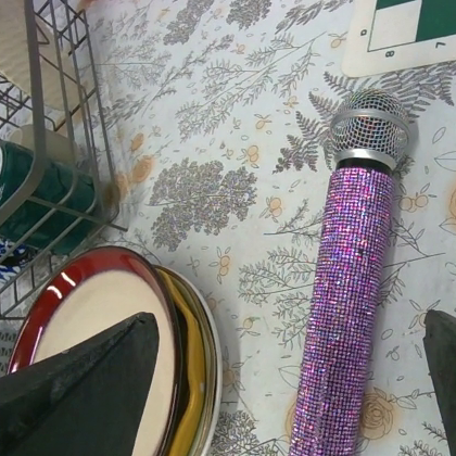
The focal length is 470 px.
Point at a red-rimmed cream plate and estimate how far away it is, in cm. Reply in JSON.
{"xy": [106, 287], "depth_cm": 36.2}
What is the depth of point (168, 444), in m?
0.285
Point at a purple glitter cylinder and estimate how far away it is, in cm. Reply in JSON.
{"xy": [359, 200], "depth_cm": 27.4}
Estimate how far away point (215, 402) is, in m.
0.308
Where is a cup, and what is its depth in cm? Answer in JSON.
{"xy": [1, 168], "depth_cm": 38.9}
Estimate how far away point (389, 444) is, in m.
0.267
